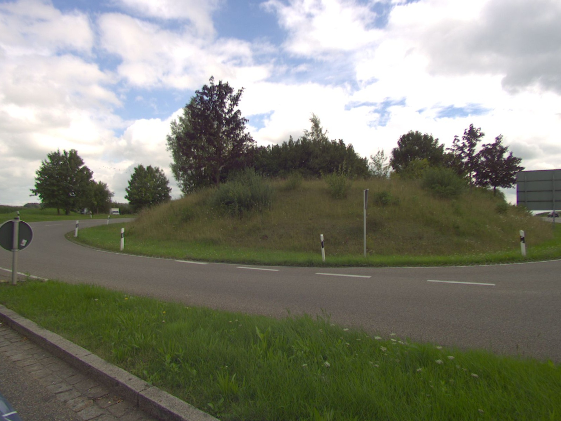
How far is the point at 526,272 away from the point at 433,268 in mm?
2359

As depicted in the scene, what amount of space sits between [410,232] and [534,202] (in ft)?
86.2

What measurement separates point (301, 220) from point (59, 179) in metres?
53.2

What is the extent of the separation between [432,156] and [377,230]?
31647 millimetres

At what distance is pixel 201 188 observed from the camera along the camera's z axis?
1318 inches

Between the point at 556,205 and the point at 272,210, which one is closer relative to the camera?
the point at 272,210

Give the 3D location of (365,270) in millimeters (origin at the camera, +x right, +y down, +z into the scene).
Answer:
(2658, 1830, 11228)

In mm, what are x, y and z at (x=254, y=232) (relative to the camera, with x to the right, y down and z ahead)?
(-1399, 1134, 18454)

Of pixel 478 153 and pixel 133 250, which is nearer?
pixel 133 250

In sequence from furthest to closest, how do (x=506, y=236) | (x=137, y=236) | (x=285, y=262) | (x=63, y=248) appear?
1. (x=137, y=236)
2. (x=506, y=236)
3. (x=63, y=248)
4. (x=285, y=262)

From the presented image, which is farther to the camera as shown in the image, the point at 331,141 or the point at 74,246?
the point at 331,141

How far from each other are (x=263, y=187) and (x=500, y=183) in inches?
1527

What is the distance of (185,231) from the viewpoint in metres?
20.5

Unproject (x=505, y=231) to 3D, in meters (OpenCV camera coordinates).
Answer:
(13.41, 1.23, 21.87)

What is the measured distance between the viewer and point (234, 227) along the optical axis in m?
19.2

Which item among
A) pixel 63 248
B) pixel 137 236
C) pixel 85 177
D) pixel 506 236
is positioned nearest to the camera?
pixel 63 248

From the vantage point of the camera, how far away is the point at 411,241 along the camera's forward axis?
17533mm

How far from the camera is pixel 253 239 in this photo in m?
17.8

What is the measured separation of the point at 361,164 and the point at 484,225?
1492 cm

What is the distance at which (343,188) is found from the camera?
21.4m

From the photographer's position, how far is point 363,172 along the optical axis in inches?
1323

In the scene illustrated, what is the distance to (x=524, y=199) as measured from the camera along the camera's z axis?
37.1 m

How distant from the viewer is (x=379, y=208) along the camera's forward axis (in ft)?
66.8
